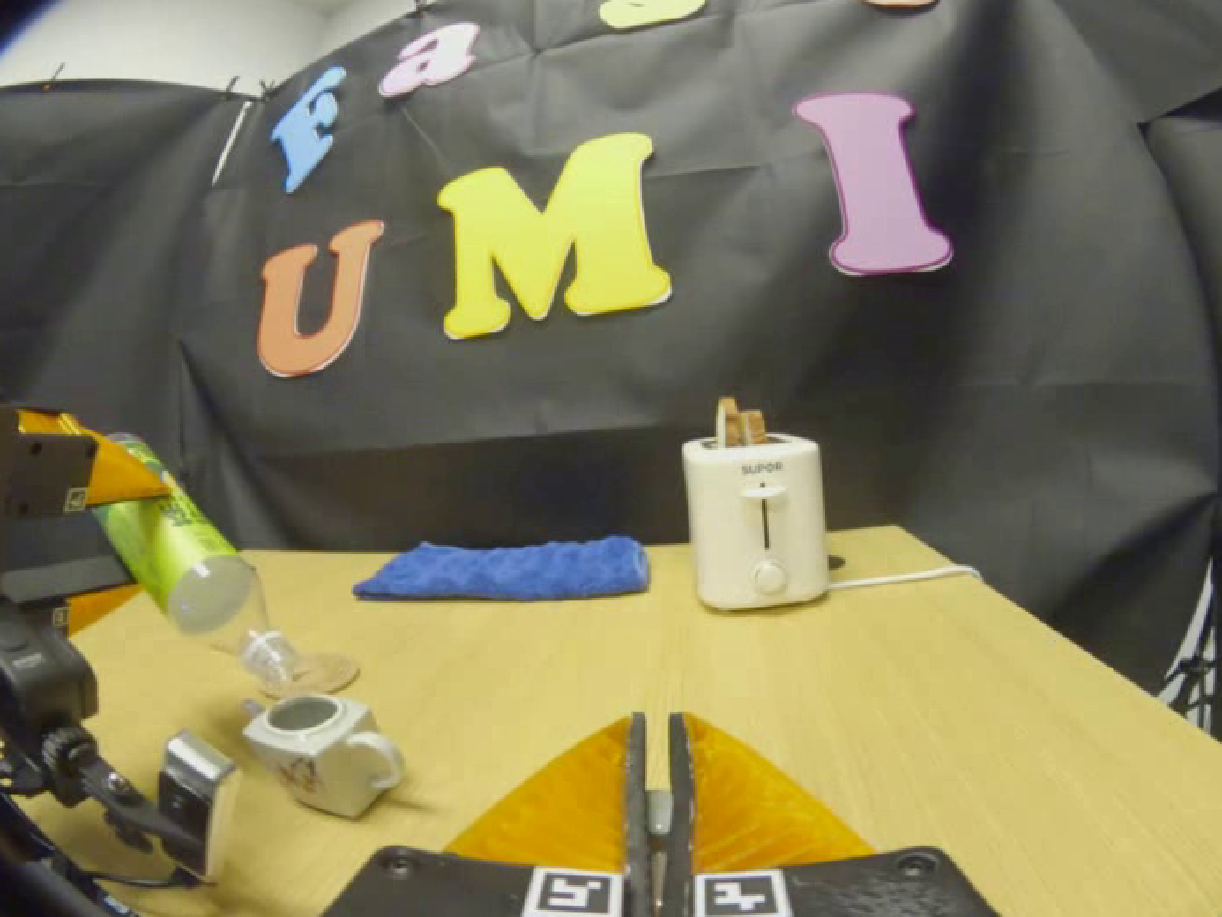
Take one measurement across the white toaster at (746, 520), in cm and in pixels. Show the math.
Real span ≈ 12.2 cm
Endpoints: (690, 526), (824, 514)
Apparent span = √((824 − 690)² + (526 − 514)²) = 135 px
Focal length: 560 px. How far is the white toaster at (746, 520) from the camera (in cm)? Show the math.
Depth = focal length × real span / apparent span = 560 × 12.2 / 135 = 50.6 cm
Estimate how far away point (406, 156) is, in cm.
81.0
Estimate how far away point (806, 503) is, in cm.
48.8
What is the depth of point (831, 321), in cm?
65.4
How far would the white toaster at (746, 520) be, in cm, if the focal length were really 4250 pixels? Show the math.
Depth = focal length × real span / apparent span = 4250 × 12.2 / 135 = 384.1 cm
